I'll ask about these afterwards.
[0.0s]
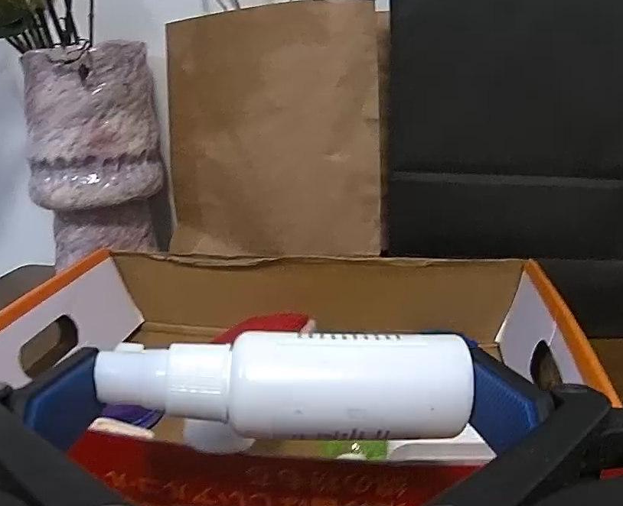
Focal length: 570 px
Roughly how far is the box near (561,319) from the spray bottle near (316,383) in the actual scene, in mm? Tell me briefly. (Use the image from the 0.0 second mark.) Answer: Around 222 mm, point to point.
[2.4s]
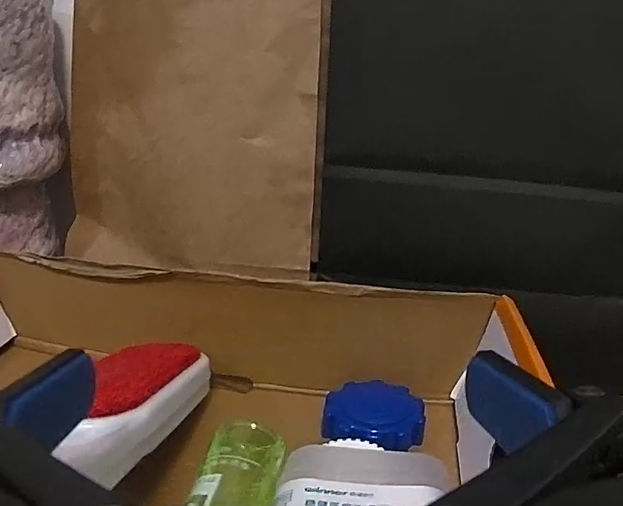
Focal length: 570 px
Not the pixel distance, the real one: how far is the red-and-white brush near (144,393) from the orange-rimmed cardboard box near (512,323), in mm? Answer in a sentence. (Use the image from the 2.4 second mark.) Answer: It's about 171 mm.
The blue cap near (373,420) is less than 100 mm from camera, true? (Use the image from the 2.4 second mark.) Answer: no
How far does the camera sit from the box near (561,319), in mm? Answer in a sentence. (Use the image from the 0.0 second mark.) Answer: The depth is 299 mm.
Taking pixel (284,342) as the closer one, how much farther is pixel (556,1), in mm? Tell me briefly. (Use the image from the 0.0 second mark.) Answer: Estimated 231 mm.
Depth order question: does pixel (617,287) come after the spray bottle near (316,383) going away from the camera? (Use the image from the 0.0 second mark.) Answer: yes
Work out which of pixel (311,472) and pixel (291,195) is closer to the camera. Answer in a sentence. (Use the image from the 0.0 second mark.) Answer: Pixel (311,472) is closest.
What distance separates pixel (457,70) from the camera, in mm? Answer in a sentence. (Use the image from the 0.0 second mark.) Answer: The depth is 396 mm.
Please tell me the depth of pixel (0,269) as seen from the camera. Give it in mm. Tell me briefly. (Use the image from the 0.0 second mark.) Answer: 686 mm, roughly.
